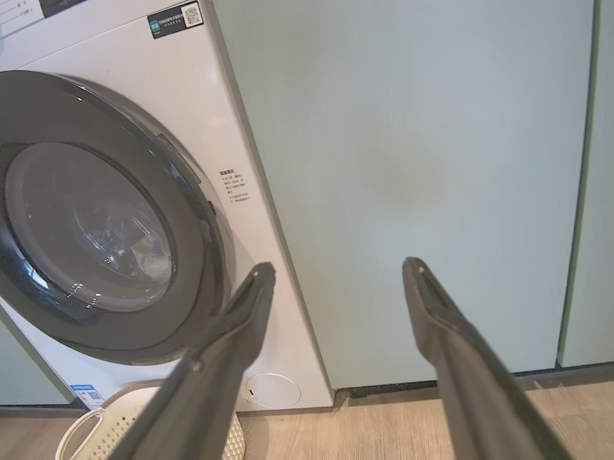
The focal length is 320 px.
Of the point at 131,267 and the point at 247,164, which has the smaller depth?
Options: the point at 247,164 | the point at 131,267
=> the point at 247,164
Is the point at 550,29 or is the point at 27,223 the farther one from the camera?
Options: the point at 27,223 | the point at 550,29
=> the point at 27,223
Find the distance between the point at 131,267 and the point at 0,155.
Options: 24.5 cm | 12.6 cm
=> 24.5 cm
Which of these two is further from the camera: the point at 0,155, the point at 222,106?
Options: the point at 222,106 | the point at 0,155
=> the point at 0,155
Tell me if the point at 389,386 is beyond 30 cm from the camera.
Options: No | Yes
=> Yes
